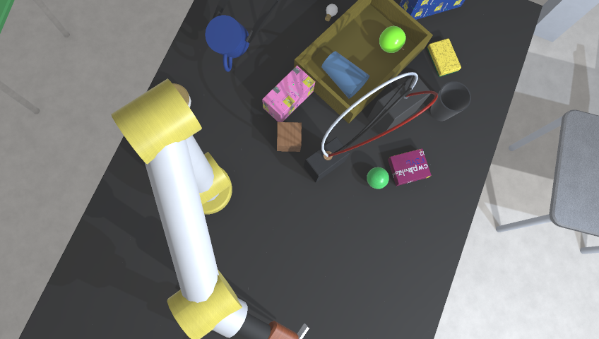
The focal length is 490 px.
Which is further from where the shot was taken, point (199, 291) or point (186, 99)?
point (186, 99)

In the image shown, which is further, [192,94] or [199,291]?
[192,94]

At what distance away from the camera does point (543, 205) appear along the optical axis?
2187mm

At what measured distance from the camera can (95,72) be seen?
2213mm

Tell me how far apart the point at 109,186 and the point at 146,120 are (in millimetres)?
555

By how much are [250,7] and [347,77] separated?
34.3 centimetres

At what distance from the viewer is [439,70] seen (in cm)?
129.3

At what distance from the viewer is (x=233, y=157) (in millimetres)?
1230

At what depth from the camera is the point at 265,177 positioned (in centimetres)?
122.3

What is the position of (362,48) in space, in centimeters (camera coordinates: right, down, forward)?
(16.9, -32.3, 131.0)

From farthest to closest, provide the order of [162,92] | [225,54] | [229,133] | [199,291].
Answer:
[229,133], [225,54], [199,291], [162,92]

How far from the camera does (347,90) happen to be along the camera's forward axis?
1.225 meters

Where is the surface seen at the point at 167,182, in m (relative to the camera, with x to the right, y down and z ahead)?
(-0.205, 0.020, 0.760)

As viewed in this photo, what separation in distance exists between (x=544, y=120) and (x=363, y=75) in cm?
144.4

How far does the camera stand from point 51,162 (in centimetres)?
211.5

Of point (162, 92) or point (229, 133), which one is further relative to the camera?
point (229, 133)

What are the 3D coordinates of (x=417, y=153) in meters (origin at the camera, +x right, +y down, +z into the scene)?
(0.296, -0.040, 1.228)

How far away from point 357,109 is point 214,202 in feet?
1.349

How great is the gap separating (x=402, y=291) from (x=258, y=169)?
0.458 m

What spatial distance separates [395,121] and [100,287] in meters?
0.796

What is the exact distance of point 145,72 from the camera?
7.302 ft

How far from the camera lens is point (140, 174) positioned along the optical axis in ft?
3.966

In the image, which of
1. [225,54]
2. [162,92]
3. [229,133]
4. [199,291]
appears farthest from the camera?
[229,133]
